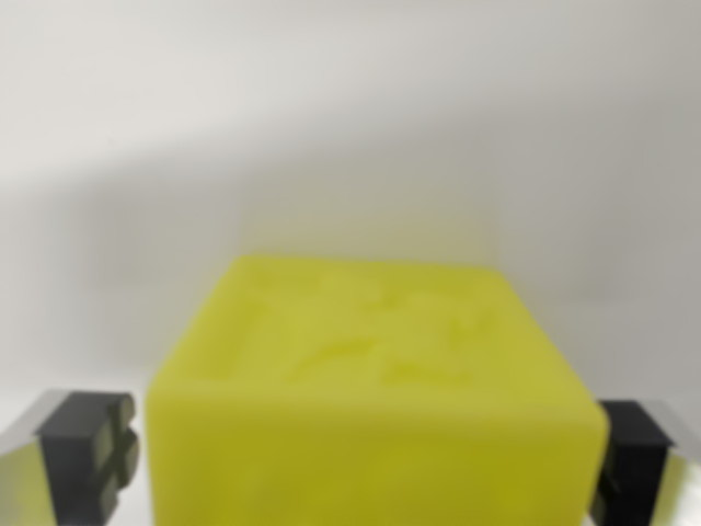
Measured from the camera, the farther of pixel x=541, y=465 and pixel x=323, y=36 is pixel x=323, y=36.
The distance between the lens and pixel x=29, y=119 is 0.104 metres.
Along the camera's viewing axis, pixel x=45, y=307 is 0.115 metres out.
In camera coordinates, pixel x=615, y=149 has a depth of 0.105 metres.
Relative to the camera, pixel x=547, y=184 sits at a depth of 0.107 metres.
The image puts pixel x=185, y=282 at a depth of 0.113 metres.
